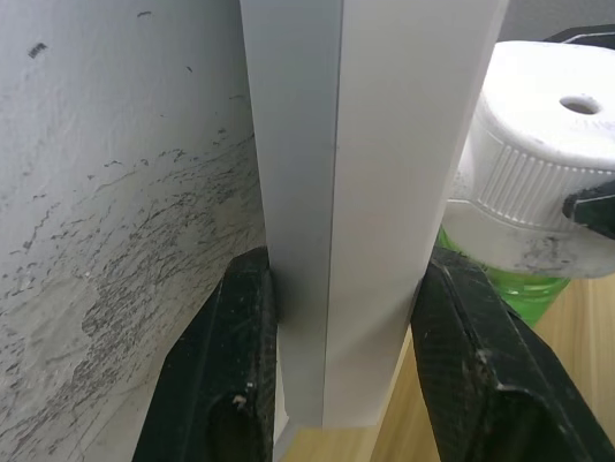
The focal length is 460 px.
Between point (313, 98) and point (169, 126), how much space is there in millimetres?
31

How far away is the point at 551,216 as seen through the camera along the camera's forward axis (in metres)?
0.097

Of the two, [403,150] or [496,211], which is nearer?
[403,150]

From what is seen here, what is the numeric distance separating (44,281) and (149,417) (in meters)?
0.030

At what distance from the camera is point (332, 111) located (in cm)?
6.1

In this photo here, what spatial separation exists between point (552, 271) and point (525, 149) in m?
0.034

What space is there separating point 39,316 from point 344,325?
54 mm

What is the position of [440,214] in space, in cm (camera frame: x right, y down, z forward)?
(2.1, -0.3, 7.1)

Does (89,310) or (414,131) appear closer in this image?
(414,131)

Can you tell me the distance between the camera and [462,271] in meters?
0.078

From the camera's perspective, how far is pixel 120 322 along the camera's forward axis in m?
0.093

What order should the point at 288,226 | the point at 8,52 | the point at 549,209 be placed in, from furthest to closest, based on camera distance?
the point at 549,209, the point at 288,226, the point at 8,52

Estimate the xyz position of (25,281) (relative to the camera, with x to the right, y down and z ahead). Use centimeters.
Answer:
(-4.4, 0.8, 7.1)

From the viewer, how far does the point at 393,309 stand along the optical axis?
3.33 inches

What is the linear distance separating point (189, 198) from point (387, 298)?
43mm

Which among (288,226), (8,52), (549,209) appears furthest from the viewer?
(549,209)

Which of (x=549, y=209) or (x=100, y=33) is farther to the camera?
(x=549, y=209)

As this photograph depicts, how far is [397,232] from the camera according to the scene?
0.072m

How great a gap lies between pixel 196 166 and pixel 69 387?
0.169 ft

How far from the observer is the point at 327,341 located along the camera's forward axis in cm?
9.4

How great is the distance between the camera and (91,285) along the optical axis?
82 millimetres

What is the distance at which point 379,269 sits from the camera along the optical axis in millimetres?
77

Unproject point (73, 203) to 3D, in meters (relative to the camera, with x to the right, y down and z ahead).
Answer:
(-0.037, -0.004, 0.071)
